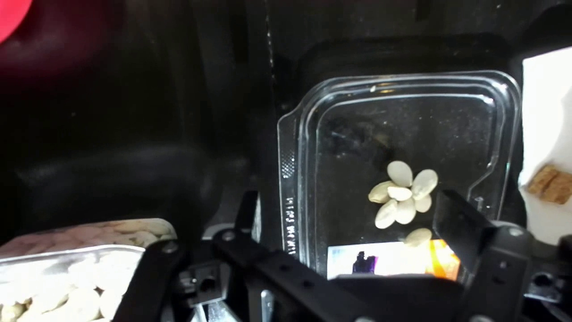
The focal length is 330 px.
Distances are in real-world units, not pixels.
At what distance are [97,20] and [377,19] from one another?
136 mm

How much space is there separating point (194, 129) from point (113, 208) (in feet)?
0.224

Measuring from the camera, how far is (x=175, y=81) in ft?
0.552

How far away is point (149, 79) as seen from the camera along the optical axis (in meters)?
0.167

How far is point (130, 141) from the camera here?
0.177m

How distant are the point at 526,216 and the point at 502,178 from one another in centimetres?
3.7

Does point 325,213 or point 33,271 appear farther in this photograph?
point 325,213

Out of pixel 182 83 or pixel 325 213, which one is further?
pixel 325 213

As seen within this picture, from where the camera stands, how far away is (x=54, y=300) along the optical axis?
0.160m

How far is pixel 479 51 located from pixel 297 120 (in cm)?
10.4

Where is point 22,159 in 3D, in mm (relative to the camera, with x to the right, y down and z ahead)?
(-142, -2, 175)

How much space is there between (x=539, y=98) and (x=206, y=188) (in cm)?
19.8

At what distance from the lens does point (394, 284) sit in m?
0.093

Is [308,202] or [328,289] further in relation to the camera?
[308,202]

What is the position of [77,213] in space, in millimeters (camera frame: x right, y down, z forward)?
(-122, 29, 190)

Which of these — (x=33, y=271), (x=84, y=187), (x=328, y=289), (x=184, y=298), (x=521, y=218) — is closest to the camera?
(x=328, y=289)

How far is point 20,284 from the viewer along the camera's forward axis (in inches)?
5.87

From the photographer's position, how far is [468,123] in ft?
0.624

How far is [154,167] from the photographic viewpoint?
0.602ft

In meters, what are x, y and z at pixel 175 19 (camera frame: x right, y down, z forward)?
(-0.055, -0.069, 0.158)

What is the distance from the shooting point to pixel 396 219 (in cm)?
20.6

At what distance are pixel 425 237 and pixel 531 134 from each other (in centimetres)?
8.8

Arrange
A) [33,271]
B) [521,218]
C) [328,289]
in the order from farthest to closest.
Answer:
1. [521,218]
2. [33,271]
3. [328,289]
